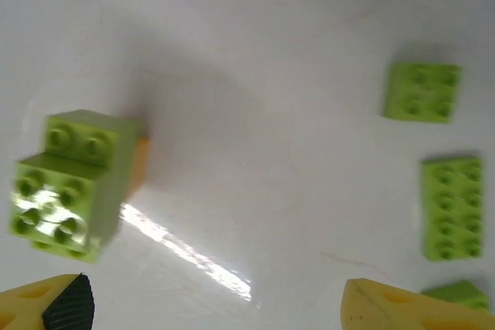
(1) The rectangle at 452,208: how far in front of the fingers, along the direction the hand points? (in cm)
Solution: 11.2cm or so.
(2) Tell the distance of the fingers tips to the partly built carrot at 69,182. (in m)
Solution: It measures 0.076m.
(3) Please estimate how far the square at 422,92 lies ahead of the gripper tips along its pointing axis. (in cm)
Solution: Approximately 12.2cm.
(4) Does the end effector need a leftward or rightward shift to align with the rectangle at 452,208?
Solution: Right, I think.
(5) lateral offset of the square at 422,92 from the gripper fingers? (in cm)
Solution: Something like 11.1cm to the right.
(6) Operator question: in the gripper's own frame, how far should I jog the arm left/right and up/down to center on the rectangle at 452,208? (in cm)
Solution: Shift 14.0cm to the right and 4.9cm down.
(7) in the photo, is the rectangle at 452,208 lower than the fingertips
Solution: No.
